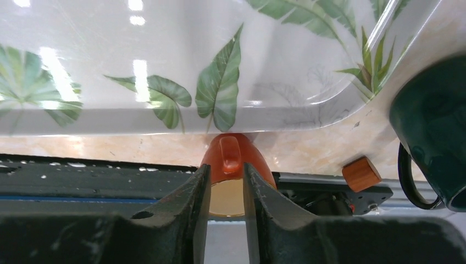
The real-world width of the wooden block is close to 0.032 m.
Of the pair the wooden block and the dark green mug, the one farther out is the wooden block.
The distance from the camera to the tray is 0.146 m.
